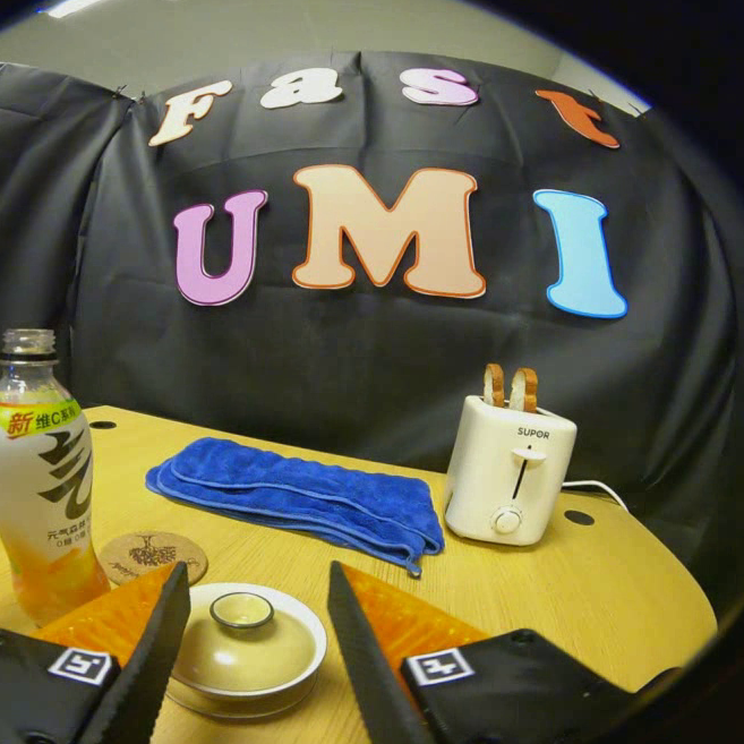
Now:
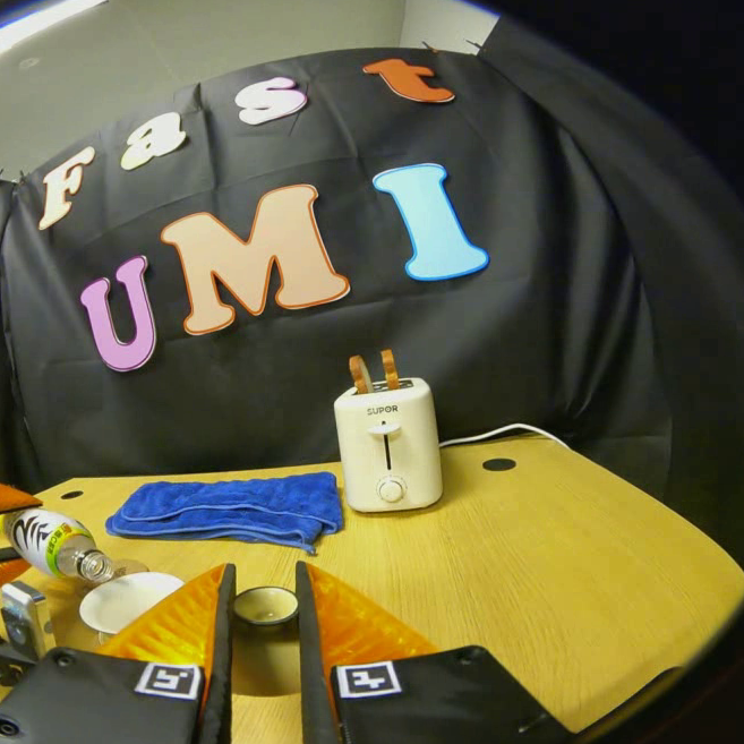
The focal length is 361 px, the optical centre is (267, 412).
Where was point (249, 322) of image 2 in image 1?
[367, 291]
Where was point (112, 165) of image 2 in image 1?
[250, 101]
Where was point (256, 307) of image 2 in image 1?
[380, 278]
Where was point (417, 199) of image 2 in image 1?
[573, 227]
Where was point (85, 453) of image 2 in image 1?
[128, 381]
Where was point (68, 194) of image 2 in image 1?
[191, 118]
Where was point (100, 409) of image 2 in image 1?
[159, 338]
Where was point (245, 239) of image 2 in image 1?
[388, 206]
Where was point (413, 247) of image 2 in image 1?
[560, 272]
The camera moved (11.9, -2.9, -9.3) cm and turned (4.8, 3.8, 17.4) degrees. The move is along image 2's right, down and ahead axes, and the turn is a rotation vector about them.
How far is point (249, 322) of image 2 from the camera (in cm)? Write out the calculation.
Match in image 1: (367, 291)
Lens distortion: too large to triangulate
Depth by eye ≈ 82.9 cm
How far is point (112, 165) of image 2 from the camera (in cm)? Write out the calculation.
Match in image 1: (250, 101)
Lens distortion: too large to triangulate
Depth by eye ≈ 98.8 cm
